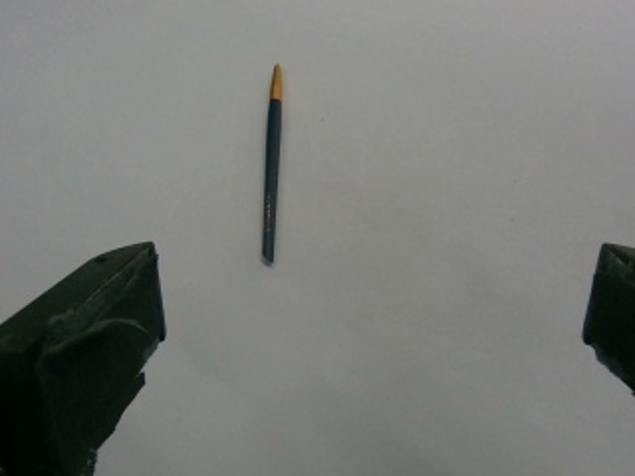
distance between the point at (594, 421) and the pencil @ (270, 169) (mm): 182
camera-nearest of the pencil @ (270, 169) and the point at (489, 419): point at (489, 419)
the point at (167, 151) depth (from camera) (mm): 242
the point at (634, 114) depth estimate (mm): 257
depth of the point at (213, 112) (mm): 261
